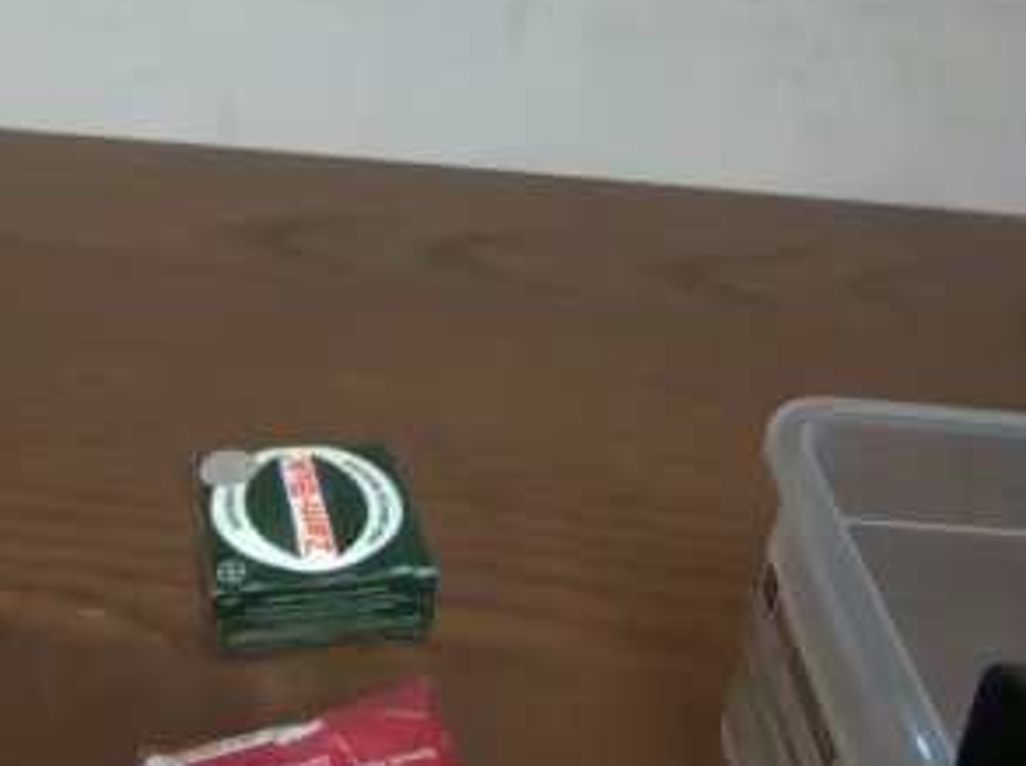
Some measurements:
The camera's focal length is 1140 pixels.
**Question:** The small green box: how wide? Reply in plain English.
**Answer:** The small green box is roughly 63 millimeters across.

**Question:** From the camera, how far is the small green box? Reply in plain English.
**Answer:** The small green box appears at a camera distance of 318 millimeters.

